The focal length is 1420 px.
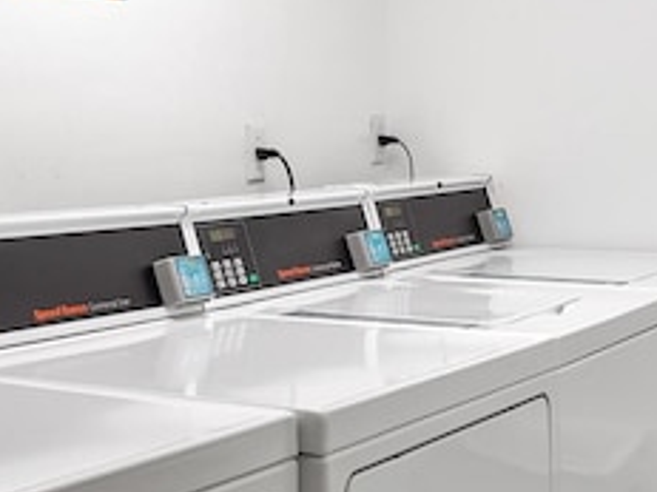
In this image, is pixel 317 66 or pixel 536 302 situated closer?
pixel 536 302

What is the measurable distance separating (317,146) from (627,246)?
0.78 meters

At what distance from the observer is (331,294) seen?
2.62 meters

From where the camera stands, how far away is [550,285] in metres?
2.76

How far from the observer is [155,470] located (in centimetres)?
126

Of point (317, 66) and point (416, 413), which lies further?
point (317, 66)

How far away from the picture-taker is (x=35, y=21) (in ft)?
8.29

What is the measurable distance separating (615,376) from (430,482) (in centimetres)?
71

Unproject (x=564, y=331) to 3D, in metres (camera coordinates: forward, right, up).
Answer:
(2.14, 0.34, -0.12)

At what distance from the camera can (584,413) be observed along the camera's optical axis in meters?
2.22

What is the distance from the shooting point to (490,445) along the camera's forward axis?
1896 mm

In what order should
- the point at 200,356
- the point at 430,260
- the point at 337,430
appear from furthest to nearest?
the point at 430,260, the point at 200,356, the point at 337,430

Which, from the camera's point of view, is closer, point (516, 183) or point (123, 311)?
point (123, 311)

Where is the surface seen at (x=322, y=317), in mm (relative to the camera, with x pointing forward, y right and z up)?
(2280, -11, -112)

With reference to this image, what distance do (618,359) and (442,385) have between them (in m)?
0.70

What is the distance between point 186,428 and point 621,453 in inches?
47.0

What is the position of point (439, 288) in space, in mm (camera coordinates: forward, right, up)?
(2726, 204, -79)

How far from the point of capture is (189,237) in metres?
2.33

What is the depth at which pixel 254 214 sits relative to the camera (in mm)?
2519

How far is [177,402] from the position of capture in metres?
1.53

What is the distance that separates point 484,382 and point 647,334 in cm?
75

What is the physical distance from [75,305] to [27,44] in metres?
0.67

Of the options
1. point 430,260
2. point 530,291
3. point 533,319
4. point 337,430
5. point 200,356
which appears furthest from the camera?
point 430,260
